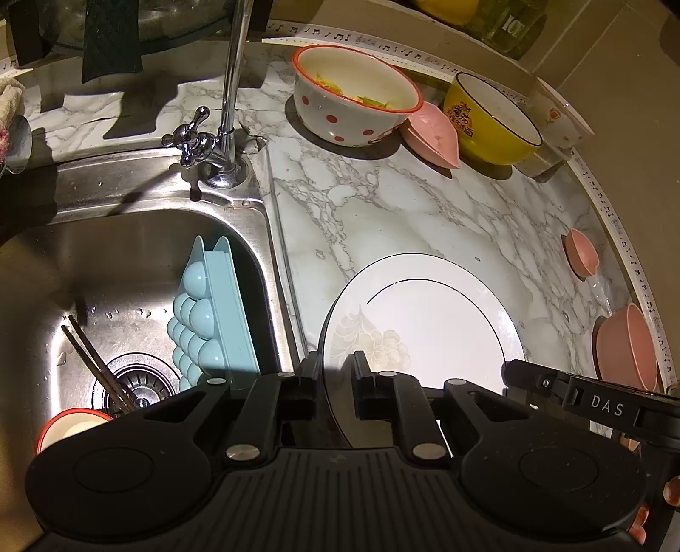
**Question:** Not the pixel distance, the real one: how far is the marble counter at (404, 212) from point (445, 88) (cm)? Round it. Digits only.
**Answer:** 22

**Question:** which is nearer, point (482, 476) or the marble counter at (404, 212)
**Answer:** point (482, 476)

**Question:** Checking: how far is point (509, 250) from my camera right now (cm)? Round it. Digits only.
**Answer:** 29

